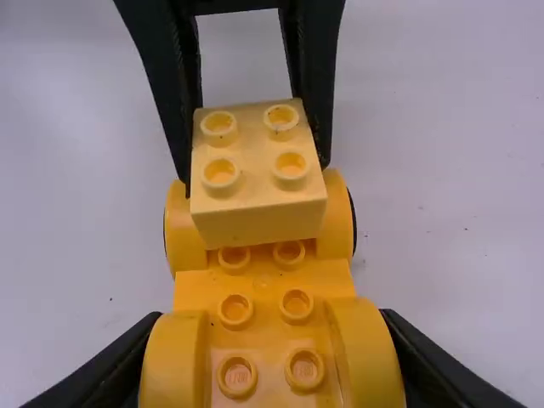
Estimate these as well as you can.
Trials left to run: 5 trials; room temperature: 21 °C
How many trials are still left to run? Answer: There are 5 trials left to run.
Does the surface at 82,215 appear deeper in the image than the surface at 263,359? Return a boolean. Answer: true
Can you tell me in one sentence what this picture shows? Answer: A pale yellow studded block sits between two black fingers, by an orange-yellow studded piece with rounded sides on a pale surface.
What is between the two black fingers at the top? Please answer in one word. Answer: Block
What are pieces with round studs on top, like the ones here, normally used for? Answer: Building toys
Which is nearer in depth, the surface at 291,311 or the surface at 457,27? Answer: the surface at 291,311
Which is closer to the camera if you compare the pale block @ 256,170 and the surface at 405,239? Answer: the pale block @ 256,170
